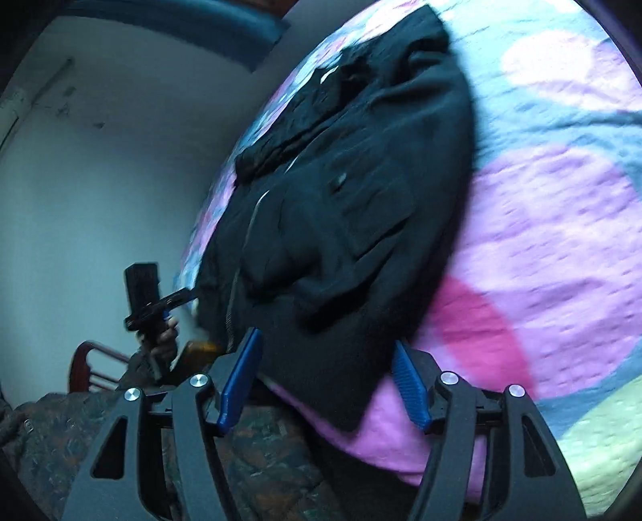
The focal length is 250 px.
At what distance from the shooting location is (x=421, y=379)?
8.3 centimetres

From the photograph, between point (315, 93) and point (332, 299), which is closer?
point (332, 299)

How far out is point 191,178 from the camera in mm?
1167

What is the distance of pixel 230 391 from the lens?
78 mm

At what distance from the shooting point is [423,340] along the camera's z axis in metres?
0.117

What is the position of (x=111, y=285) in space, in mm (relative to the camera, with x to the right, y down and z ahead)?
(-1039, 82, 876)

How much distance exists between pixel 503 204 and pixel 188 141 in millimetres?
1486

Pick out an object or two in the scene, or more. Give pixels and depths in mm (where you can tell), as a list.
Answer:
- bedspread [562,209]
- jacket [353,200]: 168 mm

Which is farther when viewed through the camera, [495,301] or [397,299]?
[397,299]

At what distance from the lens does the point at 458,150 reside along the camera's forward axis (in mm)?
109

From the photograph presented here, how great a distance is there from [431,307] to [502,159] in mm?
93

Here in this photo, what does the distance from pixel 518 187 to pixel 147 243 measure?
136.7 cm

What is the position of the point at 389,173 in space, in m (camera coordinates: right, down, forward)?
(0.043, -0.061, 0.147)

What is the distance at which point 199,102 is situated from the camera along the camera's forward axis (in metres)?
1.016

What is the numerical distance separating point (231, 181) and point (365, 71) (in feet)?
1.807

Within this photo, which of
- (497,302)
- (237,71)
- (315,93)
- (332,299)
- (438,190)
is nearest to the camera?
(497,302)

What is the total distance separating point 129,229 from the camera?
0.947m

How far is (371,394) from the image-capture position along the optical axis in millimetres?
128
